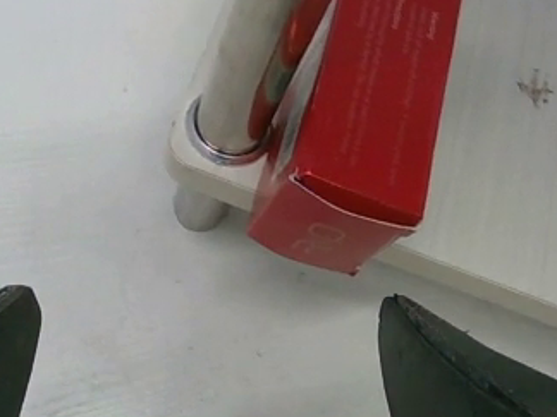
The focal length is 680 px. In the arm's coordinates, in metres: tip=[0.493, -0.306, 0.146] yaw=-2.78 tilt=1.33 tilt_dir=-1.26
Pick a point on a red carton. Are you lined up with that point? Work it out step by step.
Red carton: at (344, 181)
Where the gripper would land, going straight down: (151, 407)
Error right in the picture ~ 0.038 m
Error up in the picture ~ 0.042 m
Picture right, in the arm's axes = (cos(yaw), sin(yaw)) = (cos(-2.78), sin(-2.78)) = (-0.935, -0.354)
Picture up, in the arm's axes = (-sin(yaw), cos(yaw)) = (0.354, -0.935)
Move = error right * picture right + error up * picture up = 0.038 * (-0.935, -0.354) + 0.042 * (0.354, -0.935) = (-0.021, -0.053) m
Target = tip + move = (0.493, -0.306) + (-0.021, -0.053) = (0.472, -0.359) m
Distance to move = sqrt((-0.021)**2 + (-0.053)**2) = 0.057 m
Lined up (within 0.02 m)? 0.057 >= 0.02, so no
